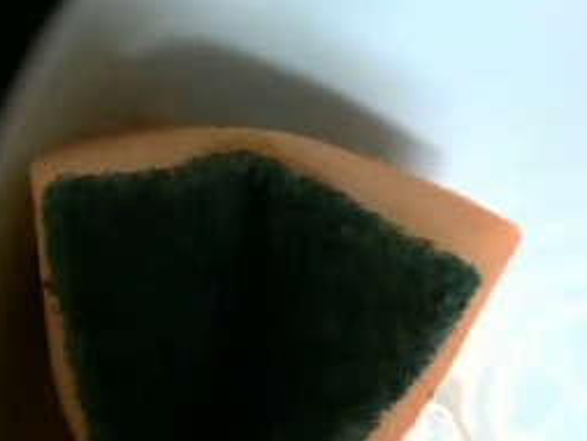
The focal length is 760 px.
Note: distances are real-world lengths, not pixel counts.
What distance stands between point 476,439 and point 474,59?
5.6cm

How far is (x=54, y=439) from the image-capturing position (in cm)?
9.3

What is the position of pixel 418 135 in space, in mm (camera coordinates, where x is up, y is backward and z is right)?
(11, -107, 17)

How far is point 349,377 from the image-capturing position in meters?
0.084

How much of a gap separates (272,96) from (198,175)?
0.072ft

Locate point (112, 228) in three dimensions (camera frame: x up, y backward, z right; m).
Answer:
(-0.001, -0.079, -0.019)

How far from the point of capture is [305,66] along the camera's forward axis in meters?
0.100

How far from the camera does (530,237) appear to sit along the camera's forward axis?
0.116 meters

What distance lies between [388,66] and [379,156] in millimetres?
12

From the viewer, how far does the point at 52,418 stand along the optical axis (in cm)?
9.3

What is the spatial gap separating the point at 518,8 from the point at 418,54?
0.016 meters

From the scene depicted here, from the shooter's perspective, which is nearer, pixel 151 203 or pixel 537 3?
pixel 151 203

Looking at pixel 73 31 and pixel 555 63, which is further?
pixel 555 63

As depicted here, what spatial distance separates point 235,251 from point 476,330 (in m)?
0.048

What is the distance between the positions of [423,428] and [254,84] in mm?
56

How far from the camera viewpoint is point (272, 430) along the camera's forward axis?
82 millimetres

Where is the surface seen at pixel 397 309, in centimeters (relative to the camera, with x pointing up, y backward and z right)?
(-1.0, -8.5, 1.1)

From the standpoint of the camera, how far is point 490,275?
0.113m

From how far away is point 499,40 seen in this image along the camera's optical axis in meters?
0.110

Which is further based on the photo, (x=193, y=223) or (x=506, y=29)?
(x=506, y=29)

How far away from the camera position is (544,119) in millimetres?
115
